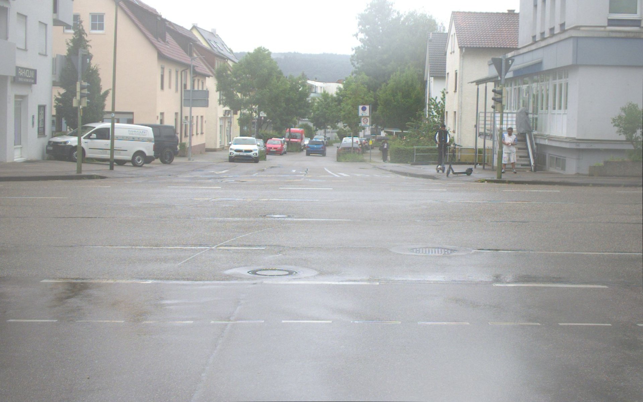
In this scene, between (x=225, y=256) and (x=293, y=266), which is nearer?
(x=293, y=266)

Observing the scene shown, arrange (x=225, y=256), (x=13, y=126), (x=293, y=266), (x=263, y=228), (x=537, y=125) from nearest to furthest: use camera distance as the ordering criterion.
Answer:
(x=293, y=266) < (x=225, y=256) < (x=263, y=228) < (x=13, y=126) < (x=537, y=125)

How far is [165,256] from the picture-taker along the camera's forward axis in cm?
1769

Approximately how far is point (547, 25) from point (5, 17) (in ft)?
73.7

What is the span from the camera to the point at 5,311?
12489 mm

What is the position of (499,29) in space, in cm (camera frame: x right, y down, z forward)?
(1224, -1132, 7805)

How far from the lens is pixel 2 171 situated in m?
36.3

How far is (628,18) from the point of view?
3950 centimetres

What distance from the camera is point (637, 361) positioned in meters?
9.50

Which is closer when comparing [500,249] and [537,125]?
[500,249]

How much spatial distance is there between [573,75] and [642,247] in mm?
24488

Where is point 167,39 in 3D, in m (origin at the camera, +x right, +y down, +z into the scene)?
(-9.38, -9.64, 70.78)

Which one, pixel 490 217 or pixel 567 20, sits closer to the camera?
pixel 490 217

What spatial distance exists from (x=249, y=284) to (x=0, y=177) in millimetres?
21378

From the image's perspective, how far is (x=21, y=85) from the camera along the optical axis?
42.8 metres

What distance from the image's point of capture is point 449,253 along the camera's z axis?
18.4m

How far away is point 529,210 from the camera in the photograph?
2539 cm

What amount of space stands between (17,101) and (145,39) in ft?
87.1

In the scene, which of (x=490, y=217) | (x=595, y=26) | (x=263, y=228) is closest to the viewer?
(x=263, y=228)

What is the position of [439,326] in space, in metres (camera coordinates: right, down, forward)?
(1.21, 1.30, 11.59)

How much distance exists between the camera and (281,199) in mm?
27469

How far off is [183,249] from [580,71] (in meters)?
25.9

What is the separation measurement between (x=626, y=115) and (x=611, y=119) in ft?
1.69
